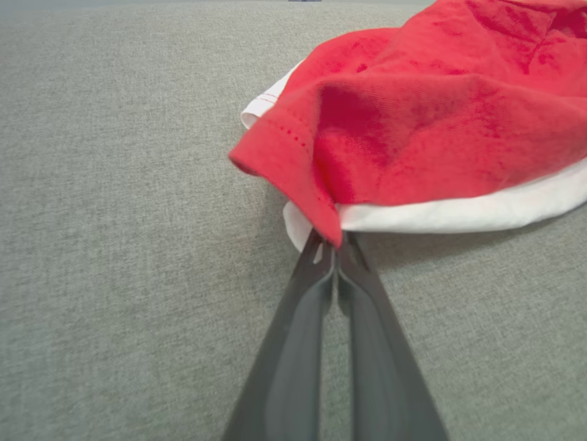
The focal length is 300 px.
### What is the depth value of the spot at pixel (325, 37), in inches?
The spot at pixel (325, 37) lies at roughly 9.7 inches from the camera.

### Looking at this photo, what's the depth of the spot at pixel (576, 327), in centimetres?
Looking through the camera, the spot at pixel (576, 327) is about 11.9 centimetres away.

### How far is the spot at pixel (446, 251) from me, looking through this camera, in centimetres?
The distance between the lens and the spot at pixel (446, 251) is 13.2 centimetres.

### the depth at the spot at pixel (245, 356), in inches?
The spot at pixel (245, 356) lies at roughly 4.3 inches from the camera.

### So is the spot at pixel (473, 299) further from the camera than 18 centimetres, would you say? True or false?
false

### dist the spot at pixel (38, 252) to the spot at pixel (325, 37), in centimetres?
A string stretched from the spot at pixel (38, 252) to the spot at pixel (325, 37) would measure 24.5 centimetres.

